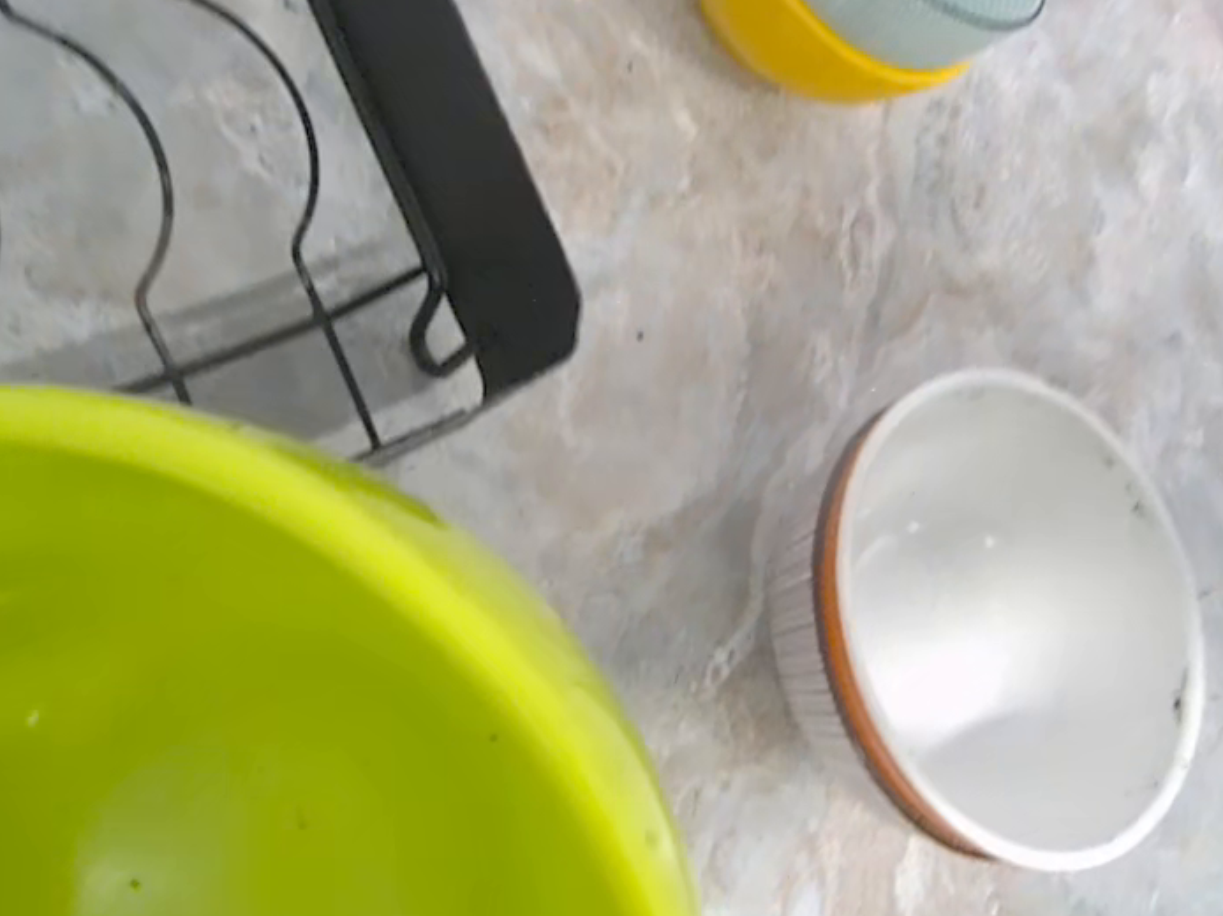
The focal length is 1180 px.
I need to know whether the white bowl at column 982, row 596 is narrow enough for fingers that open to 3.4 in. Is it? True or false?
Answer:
False.
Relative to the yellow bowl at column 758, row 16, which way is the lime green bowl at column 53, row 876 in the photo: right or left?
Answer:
Left.
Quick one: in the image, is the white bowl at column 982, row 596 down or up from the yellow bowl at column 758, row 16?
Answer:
Down.
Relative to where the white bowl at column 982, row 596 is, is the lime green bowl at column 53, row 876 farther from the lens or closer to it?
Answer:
Closer.
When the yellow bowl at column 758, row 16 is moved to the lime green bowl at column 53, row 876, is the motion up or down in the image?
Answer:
Down.
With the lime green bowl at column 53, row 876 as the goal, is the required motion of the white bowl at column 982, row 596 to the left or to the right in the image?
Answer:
Left.
